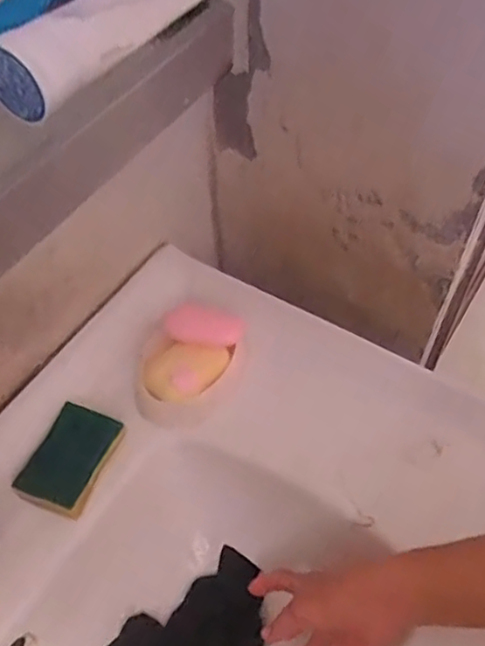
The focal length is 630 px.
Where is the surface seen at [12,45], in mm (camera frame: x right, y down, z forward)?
(-110, -133, 326)

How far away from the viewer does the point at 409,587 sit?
453 millimetres

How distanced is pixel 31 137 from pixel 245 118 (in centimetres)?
32.7

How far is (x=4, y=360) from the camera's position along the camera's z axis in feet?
1.89

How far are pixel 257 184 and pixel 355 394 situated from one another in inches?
9.88

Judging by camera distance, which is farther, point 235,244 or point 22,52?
point 235,244

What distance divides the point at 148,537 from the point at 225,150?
408 mm

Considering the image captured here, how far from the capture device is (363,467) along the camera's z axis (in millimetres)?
647

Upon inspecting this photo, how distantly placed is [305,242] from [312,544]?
0.33 m

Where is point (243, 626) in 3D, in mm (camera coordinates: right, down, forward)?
(1, 304, 613)

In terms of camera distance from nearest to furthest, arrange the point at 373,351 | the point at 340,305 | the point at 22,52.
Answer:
the point at 22,52 → the point at 373,351 → the point at 340,305

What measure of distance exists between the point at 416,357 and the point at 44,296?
426 millimetres

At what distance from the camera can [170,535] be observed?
2.060ft

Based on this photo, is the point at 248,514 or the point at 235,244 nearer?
the point at 248,514

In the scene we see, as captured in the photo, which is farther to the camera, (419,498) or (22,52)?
(419,498)

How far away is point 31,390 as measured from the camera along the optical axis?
0.60 meters

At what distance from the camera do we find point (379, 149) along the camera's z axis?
59.9 centimetres

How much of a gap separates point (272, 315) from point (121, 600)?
12.70 inches

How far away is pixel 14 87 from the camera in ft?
1.13

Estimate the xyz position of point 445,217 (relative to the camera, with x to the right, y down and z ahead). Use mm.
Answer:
(189, -98, 592)

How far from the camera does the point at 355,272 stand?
71.8 cm

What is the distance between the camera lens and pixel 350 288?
0.74 meters

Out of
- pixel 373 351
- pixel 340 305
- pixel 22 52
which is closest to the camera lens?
pixel 22 52
